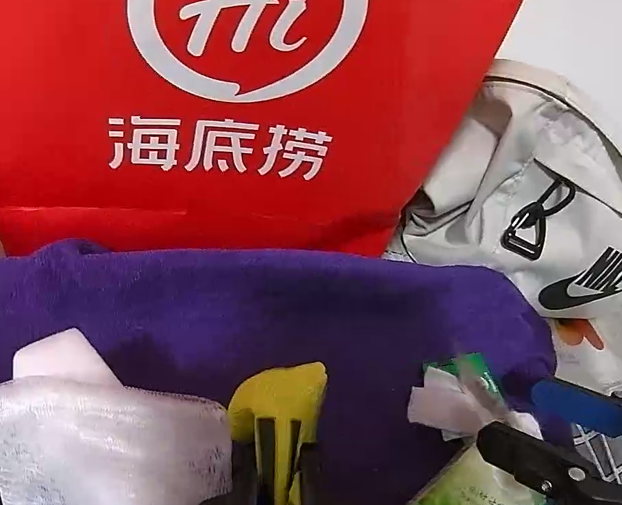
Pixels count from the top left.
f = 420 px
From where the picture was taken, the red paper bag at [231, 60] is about 14.9 centimetres away.
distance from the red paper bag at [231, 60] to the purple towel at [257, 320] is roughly 13.0 centimetres
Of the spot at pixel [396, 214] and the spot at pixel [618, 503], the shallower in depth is the spot at pixel [618, 503].
